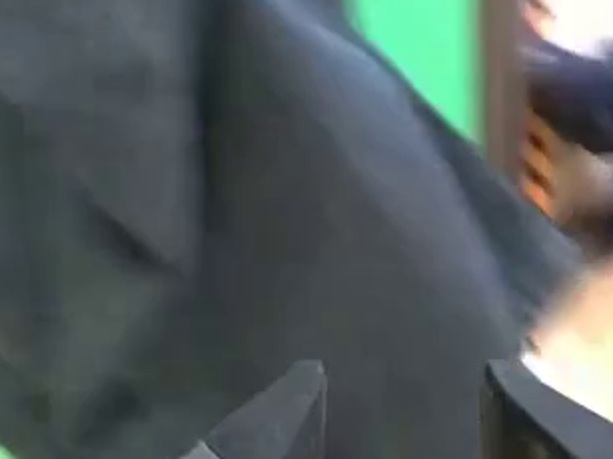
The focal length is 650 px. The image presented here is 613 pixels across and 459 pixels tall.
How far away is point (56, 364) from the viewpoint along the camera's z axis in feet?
0.68

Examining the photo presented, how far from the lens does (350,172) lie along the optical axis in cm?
20.5

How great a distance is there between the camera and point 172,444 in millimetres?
210

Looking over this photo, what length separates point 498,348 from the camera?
20.4cm

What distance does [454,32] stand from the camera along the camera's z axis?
0.28 metres

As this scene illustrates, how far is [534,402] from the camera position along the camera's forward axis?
0.08m

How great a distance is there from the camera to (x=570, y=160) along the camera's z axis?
290 millimetres

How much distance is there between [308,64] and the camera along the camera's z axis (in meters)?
0.21

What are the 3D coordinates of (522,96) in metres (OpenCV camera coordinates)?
(0.095, -0.058, 0.287)

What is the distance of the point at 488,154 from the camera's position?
0.28 metres
